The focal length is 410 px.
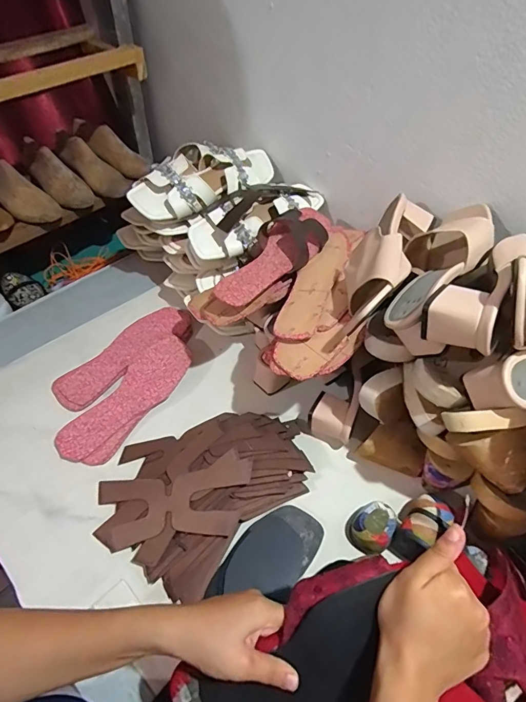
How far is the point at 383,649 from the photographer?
0.972 feet

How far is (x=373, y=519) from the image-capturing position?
0.53m

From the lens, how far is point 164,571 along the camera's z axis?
1.632ft

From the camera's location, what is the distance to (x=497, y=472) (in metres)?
0.45

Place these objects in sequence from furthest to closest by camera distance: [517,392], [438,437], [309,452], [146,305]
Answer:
[146,305] > [309,452] > [438,437] > [517,392]

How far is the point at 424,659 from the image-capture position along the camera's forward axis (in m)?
0.28

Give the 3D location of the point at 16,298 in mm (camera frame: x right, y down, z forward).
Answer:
(-566, -120, 940)

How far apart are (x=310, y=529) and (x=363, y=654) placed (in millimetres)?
219

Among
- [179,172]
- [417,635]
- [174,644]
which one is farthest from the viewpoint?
[179,172]

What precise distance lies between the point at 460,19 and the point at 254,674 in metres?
0.68

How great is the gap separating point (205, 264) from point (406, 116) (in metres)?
0.36

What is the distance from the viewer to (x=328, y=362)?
511 mm

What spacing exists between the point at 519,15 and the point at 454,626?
0.57 meters

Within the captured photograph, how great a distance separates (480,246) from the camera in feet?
1.54

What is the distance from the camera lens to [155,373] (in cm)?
66.4

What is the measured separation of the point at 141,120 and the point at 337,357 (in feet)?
2.64

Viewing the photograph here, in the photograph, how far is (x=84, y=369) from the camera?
26.41 inches

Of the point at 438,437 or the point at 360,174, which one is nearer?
the point at 438,437

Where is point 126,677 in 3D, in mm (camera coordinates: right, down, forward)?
(-147, 351, 441)

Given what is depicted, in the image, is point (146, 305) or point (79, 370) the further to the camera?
point (146, 305)

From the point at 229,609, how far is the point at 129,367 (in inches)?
16.77

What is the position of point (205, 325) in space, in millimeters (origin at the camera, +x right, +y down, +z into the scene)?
(-106, -47, 754)

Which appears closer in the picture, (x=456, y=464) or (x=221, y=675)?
(x=221, y=675)
